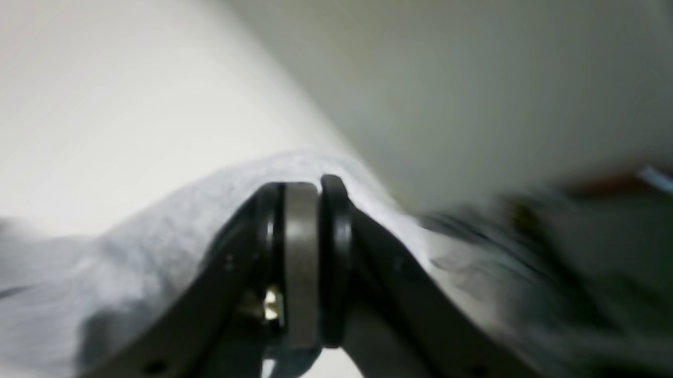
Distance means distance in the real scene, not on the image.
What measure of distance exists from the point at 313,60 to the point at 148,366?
604mm

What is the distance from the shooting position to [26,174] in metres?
0.358

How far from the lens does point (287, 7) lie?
57.4 centimetres

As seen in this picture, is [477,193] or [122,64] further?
[477,193]

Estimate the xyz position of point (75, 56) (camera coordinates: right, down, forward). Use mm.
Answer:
(-278, -141, 426)

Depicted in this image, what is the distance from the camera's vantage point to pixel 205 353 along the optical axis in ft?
0.193

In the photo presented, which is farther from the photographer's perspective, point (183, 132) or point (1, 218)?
point (183, 132)

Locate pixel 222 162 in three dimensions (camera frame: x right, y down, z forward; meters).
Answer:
(-0.145, -0.033, 0.512)

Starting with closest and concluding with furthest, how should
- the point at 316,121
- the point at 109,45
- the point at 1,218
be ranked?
the point at 1,218 → the point at 109,45 → the point at 316,121

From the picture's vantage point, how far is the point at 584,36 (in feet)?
1.698

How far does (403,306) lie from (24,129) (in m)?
0.434

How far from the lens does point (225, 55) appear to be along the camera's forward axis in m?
0.574

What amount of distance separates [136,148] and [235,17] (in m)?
0.272

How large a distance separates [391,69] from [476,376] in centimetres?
57.6

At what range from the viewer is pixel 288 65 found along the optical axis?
2.092 ft

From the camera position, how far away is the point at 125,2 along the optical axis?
49.1cm

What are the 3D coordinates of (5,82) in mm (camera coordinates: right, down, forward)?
(-312, -101, 371)

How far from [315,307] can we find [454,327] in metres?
0.036

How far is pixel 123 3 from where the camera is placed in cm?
48.9

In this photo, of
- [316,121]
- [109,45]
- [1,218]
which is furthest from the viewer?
[316,121]

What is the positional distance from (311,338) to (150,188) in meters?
0.396

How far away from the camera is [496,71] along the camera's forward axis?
56.2 cm

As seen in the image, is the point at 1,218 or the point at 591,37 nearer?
the point at 1,218
